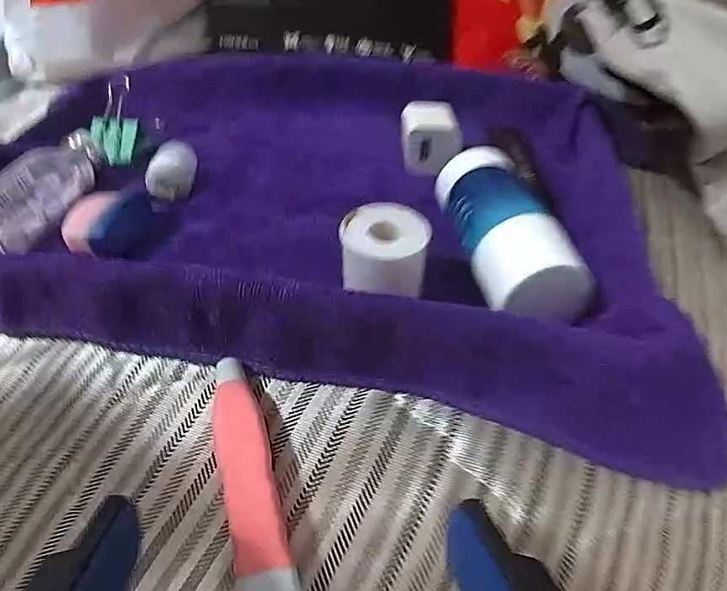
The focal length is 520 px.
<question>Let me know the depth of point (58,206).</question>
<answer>roughly 23.2 cm</answer>
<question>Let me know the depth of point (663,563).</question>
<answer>roughly 12.3 cm</answer>
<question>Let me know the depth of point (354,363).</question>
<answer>roughly 15.9 cm</answer>
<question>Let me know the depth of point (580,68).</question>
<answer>roughly 29.3 cm</answer>
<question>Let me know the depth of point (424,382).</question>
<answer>roughly 15.7 cm</answer>
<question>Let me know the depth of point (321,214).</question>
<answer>roughly 23.1 cm</answer>
